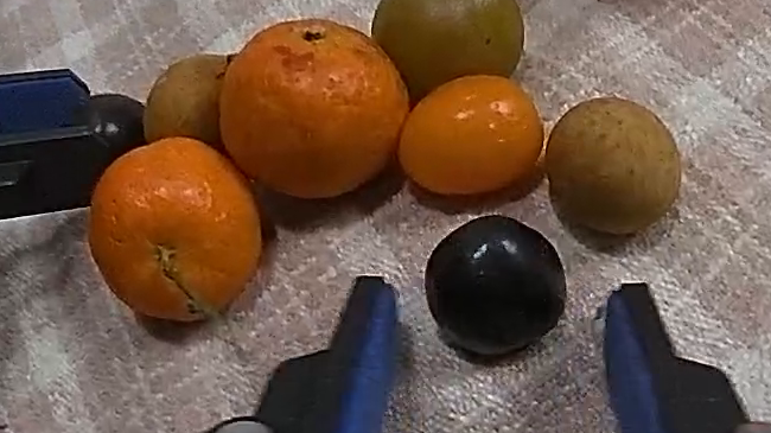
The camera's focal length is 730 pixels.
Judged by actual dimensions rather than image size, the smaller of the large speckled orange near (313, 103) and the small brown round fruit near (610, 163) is the small brown round fruit.
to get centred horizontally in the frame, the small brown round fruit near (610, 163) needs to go left.
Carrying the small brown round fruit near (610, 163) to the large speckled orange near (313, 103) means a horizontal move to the left in the frame.
